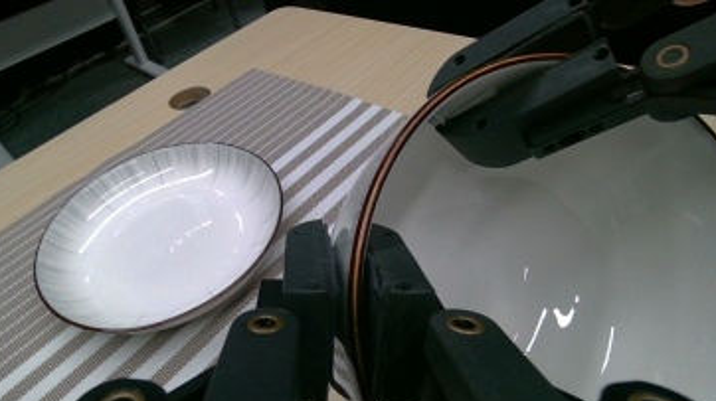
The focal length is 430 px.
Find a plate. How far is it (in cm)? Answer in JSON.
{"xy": [159, 238], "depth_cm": 33.3}
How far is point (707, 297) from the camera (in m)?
0.124
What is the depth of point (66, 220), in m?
0.333
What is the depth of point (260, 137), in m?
0.415
